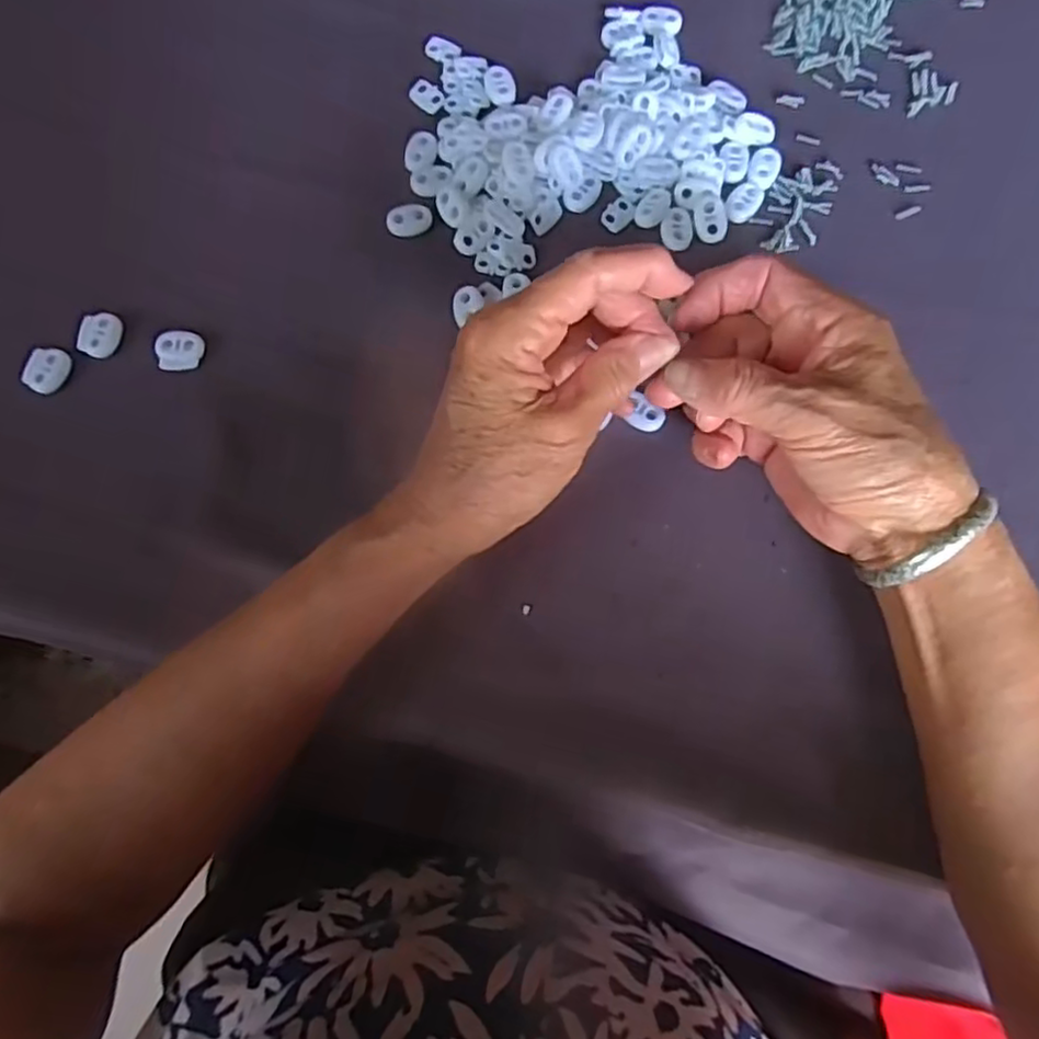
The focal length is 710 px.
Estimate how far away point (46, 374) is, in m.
0.336
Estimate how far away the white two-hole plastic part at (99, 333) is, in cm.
34.4
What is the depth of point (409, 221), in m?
0.353
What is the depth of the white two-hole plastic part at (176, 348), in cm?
34.4
